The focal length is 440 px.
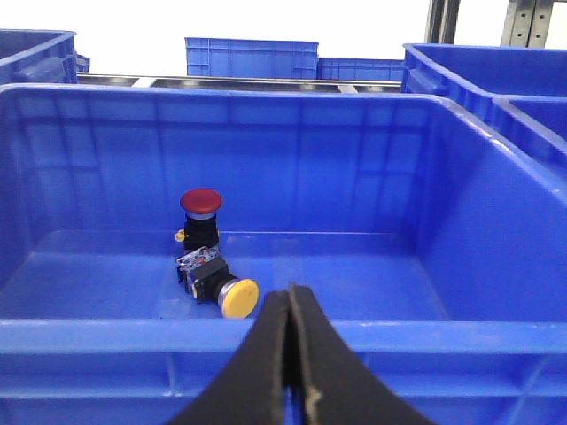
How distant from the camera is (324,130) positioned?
0.44 meters

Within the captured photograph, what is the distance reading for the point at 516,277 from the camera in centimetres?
29.2

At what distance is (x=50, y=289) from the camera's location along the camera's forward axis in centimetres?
40.4

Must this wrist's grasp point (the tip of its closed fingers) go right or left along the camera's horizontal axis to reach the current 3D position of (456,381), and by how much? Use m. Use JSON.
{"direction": "right", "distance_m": 0.064}

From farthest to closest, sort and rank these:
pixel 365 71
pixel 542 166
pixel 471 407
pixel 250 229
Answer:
pixel 365 71 > pixel 250 229 > pixel 542 166 > pixel 471 407

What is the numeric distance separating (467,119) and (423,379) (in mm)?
268

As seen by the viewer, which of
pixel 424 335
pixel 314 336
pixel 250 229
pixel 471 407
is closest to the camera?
pixel 314 336

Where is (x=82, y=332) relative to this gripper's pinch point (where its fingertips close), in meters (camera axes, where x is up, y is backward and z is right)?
(-0.012, -0.033, -0.070)

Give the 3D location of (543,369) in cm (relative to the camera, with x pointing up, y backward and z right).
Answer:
(-6.6, -17.2, 10.3)

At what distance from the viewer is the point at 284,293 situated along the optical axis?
109 mm

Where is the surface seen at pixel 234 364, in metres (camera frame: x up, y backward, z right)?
(-0.029, -0.078, -0.008)

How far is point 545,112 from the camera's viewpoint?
444mm

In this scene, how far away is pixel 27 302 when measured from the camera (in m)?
0.39

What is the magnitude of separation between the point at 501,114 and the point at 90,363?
15.89 inches

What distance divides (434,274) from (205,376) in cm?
31.3

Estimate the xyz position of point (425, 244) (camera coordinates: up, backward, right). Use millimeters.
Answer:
(-43, -447, 148)

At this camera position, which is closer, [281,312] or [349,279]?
[281,312]

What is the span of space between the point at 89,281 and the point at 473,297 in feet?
1.12

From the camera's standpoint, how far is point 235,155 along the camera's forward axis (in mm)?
445

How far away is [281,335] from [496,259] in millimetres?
277

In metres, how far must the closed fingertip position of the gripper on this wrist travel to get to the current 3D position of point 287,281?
0.32

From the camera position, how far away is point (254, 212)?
1.573 ft

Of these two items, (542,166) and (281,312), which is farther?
(542,166)

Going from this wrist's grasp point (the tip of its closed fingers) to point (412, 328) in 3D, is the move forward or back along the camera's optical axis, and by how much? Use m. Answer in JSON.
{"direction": "forward", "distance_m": 0.041}

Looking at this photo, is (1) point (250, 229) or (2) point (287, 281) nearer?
(2) point (287, 281)

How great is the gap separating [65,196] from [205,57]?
108.4 centimetres

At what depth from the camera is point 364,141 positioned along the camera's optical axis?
44.4 centimetres
